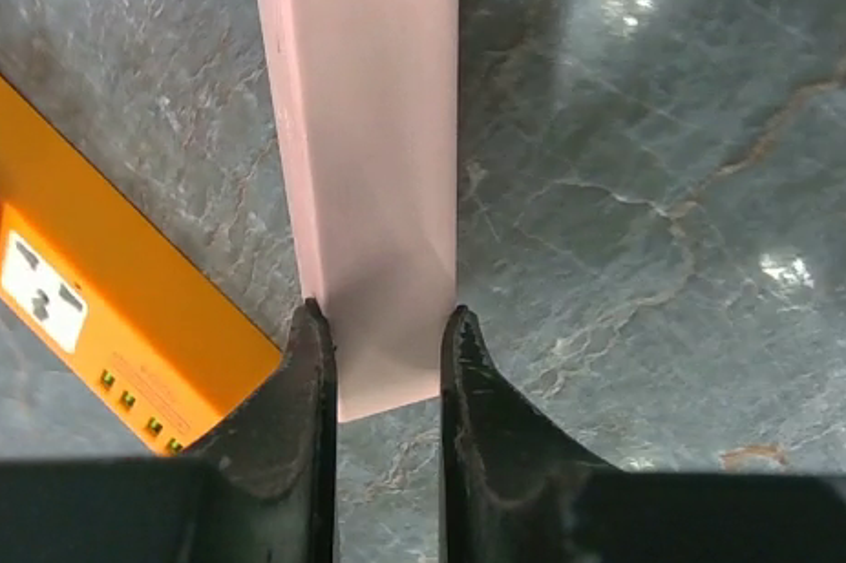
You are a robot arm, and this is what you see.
Q: How far is the pink strip at pixel (x=360, y=74) in front of your fingers, counting only the direction they point?
A: About 1.2 cm
Q: Is the closest approach of the TCP's axis to the pink strip at pixel (x=360, y=74) within 3.3 cm? True or false?
A: False
